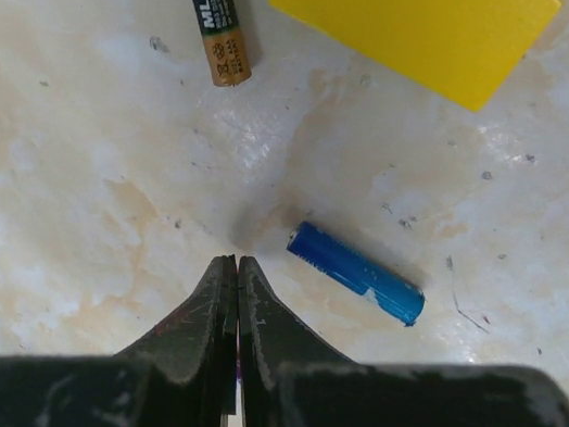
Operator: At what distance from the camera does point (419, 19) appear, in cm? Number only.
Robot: 9.1
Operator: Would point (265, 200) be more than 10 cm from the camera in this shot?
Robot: Yes
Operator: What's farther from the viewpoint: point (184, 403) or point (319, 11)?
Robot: point (319, 11)
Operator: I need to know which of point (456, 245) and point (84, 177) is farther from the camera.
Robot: point (84, 177)
